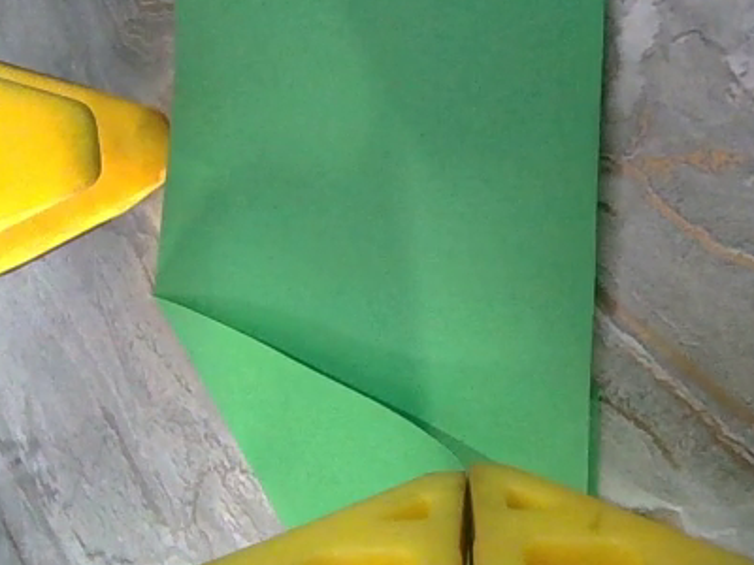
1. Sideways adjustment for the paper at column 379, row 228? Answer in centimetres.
left 1.5 cm
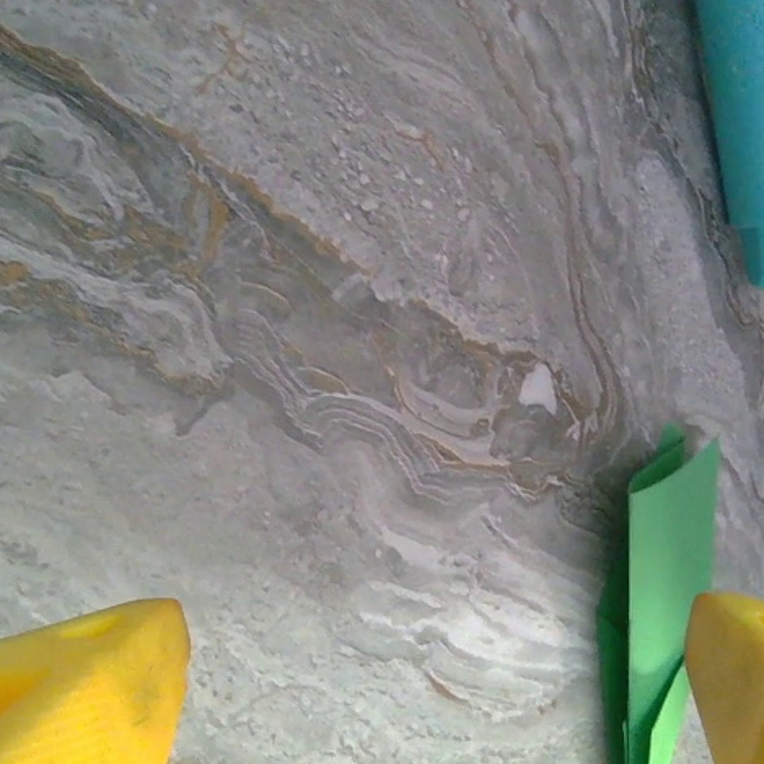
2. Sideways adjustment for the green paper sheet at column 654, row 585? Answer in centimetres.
right 9.6 cm
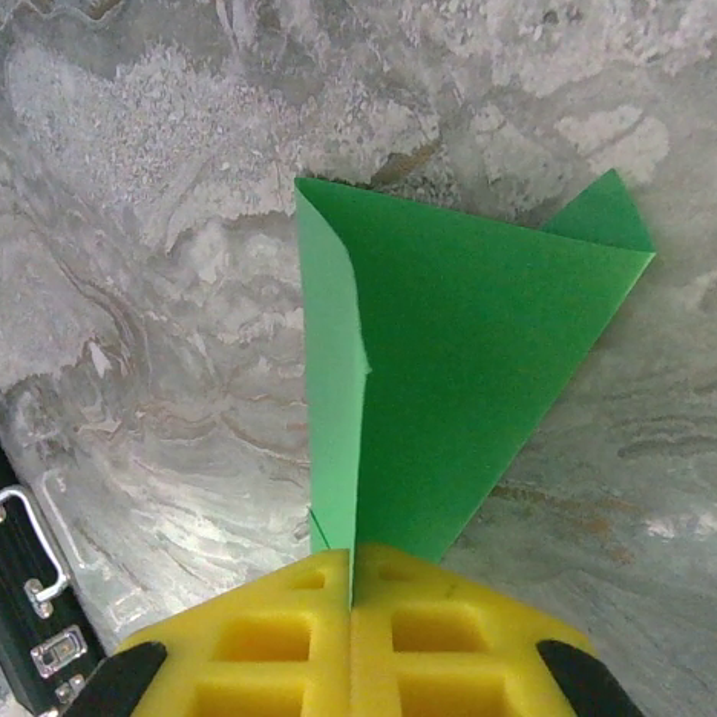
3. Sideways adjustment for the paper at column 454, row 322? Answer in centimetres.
right 1.6 cm
